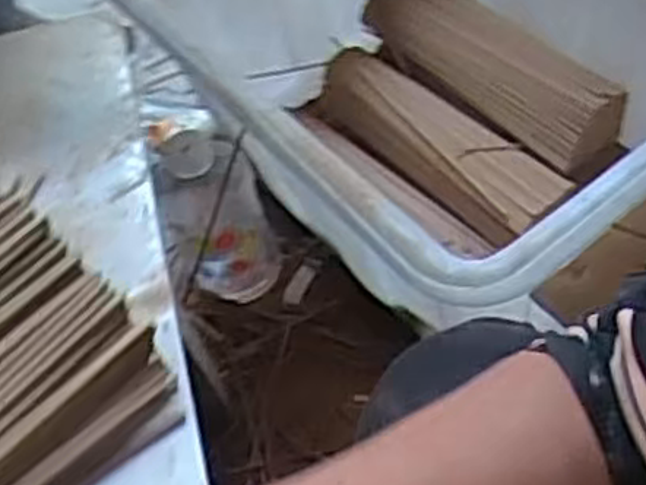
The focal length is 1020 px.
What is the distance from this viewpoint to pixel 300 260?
1.049 m

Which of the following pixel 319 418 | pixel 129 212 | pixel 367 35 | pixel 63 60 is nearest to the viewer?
pixel 129 212

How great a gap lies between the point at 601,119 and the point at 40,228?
614 mm

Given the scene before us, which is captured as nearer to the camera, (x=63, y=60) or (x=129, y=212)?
(x=129, y=212)

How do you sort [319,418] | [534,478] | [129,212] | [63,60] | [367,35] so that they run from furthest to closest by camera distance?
[367,35] → [319,418] → [63,60] → [129,212] → [534,478]

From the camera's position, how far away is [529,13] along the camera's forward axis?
1039mm

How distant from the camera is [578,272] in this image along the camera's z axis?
2.447 ft

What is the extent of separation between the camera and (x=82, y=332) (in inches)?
19.66

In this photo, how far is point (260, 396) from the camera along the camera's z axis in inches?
38.06

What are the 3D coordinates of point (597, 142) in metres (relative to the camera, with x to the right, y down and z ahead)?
(0.270, -0.098, 0.982)

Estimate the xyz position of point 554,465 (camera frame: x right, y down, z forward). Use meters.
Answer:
(0.070, 0.067, 0.308)

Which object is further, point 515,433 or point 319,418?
point 319,418

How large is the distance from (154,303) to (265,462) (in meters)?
0.419

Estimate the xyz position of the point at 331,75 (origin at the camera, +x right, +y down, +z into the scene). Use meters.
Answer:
(0.009, -0.182, 1.102)

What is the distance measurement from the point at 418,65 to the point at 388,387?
0.649m

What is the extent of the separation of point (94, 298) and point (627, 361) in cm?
27.7

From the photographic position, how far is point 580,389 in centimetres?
32.6

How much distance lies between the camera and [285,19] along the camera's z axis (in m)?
1.064

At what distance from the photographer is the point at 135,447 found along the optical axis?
1.604 ft

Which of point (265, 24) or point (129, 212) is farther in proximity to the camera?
point (265, 24)

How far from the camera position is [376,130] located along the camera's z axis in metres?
1.052

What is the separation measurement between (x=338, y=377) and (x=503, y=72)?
0.345 metres

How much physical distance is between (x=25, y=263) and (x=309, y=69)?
63.4cm
